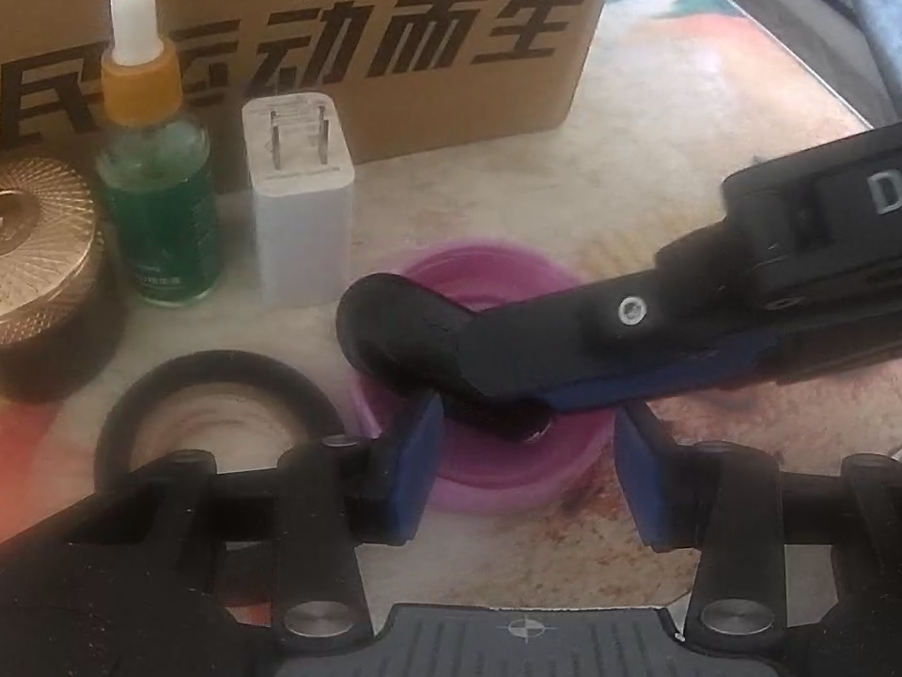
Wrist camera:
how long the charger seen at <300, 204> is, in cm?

5.9 cm end to end.

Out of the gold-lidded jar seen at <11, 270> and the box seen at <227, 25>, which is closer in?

The gold-lidded jar is in front.

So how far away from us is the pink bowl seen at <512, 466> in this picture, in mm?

Looks like 162 mm.

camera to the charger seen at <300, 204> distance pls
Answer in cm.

It's about 16.6 cm away.

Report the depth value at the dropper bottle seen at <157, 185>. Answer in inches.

6.0 in or so.

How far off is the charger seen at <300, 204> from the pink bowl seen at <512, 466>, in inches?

Roughly 3.2 in.

